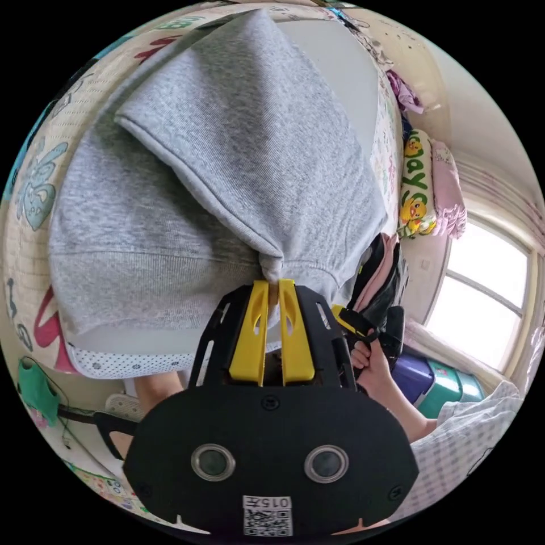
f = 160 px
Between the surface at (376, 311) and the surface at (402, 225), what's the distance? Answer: 43.5in.
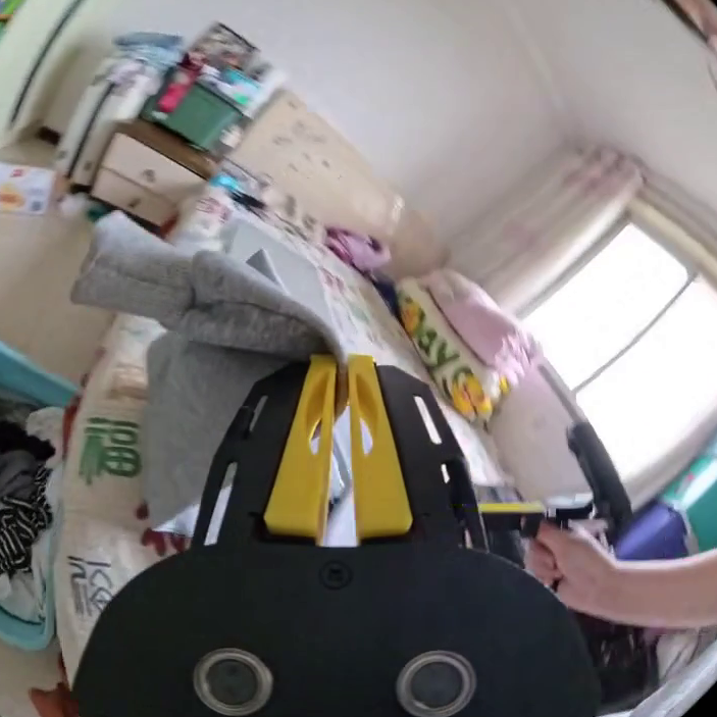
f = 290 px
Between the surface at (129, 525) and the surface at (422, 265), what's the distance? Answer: 107.7in.
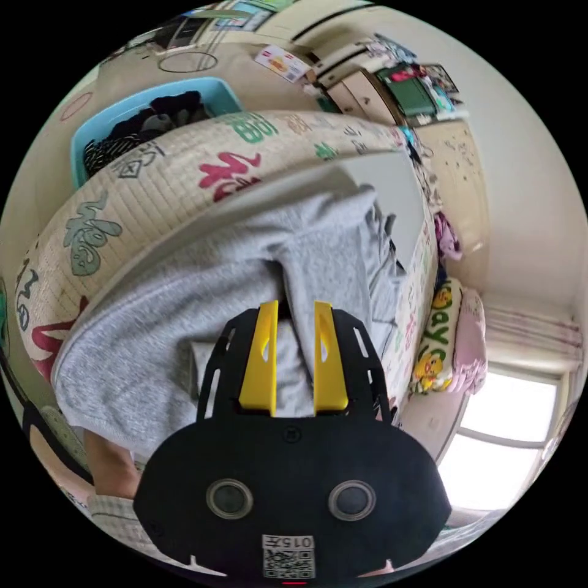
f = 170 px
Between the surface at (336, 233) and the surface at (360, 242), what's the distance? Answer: 3.1in.
